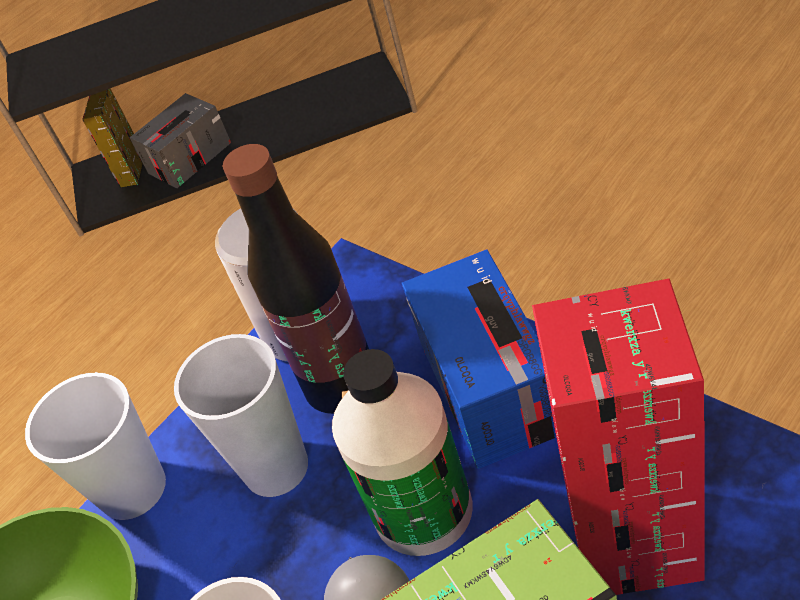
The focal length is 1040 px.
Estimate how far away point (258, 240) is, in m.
0.68
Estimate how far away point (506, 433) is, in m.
0.72
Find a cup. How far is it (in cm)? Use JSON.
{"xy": [80, 427], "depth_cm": 76.6}
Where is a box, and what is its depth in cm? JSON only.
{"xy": [629, 432], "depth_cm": 52.3}
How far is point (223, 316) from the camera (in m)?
1.75
